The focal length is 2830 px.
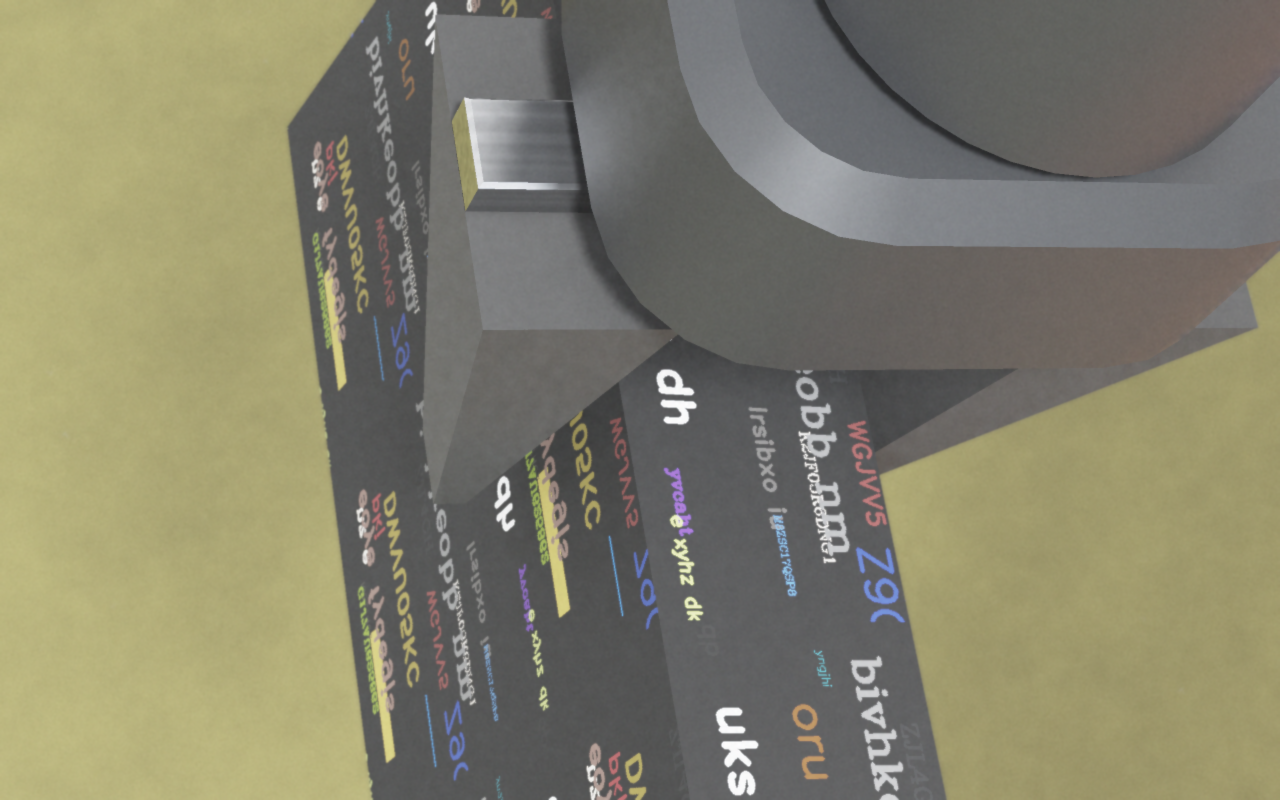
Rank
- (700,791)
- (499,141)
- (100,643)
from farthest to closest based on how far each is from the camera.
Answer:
(100,643)
(700,791)
(499,141)

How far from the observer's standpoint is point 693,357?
36.4 cm

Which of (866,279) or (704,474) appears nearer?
(866,279)

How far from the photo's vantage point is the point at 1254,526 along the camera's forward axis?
1706 mm

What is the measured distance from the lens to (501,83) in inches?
12.08

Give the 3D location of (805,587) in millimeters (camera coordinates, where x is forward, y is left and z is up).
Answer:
(356, -21, -24)

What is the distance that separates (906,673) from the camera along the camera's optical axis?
1.173 feet

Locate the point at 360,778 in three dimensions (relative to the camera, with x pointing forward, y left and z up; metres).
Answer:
(1.595, 0.158, -0.213)

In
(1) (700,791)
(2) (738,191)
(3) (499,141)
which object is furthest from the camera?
(1) (700,791)

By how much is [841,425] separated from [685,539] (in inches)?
1.23

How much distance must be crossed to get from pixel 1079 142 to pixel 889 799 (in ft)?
0.373

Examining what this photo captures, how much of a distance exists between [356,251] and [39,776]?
122.1 centimetres

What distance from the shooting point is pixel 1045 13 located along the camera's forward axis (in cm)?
24.7

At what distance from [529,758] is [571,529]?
32 mm

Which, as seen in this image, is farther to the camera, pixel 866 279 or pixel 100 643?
pixel 100 643

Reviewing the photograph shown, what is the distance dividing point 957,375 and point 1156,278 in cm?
6.6

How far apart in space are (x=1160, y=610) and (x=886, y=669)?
1342 millimetres

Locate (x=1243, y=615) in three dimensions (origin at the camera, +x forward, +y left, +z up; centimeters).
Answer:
(166.4, -35.5, -12.7)

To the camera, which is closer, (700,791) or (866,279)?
(866,279)

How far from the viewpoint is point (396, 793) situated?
412 millimetres

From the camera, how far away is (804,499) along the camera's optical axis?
36.2 cm

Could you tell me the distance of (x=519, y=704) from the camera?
37.8 centimetres

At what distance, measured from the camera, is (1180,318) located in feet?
0.970
